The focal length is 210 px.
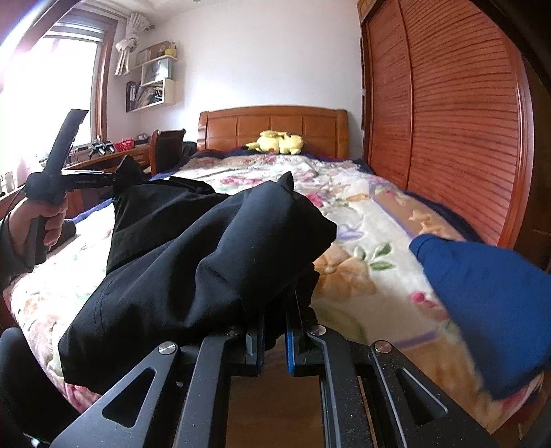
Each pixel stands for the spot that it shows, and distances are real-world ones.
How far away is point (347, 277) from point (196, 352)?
9.98 inches

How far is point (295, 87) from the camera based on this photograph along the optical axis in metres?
1.68

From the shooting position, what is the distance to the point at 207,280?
8.8 cm

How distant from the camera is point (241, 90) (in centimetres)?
173.2

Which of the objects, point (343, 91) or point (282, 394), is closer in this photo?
point (282, 394)

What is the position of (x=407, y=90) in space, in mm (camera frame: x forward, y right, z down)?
(733, 681, -740)

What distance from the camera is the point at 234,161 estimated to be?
1.55 metres

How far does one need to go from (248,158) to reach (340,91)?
1.14 m

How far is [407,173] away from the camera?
888 mm

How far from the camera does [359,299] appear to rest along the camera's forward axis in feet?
0.79

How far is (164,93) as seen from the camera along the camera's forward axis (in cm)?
160.1

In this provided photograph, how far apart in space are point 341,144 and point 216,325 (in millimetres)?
2004

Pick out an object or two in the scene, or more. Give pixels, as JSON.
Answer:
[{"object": "blue cloth", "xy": [488, 303]}]

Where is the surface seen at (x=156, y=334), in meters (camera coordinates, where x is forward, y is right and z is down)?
(0.081, -0.056, 0.047)

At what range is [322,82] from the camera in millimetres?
1622

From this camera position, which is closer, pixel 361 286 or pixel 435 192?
pixel 361 286

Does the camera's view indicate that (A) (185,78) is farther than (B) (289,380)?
Yes

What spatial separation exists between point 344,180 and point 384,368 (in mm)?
817
